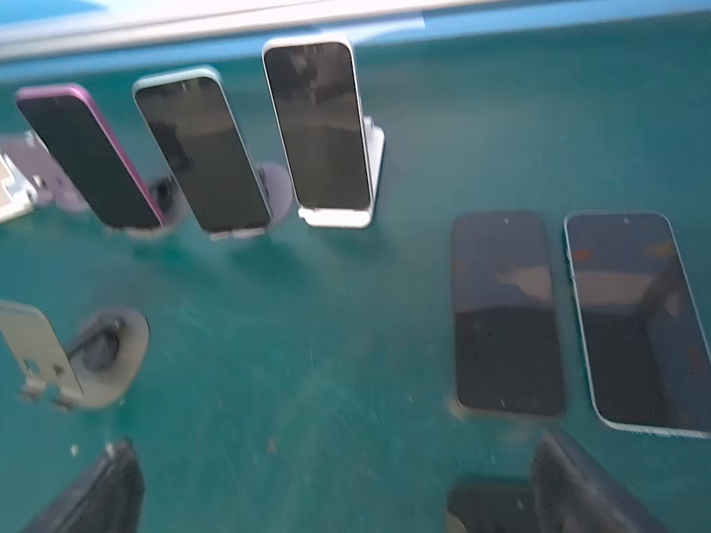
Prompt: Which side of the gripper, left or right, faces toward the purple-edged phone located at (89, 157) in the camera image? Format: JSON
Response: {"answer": "left"}

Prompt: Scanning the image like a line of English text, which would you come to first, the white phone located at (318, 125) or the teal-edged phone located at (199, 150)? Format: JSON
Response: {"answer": "the teal-edged phone"}

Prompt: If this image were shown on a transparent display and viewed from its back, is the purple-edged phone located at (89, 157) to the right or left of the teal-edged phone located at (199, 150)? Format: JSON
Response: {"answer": "right"}

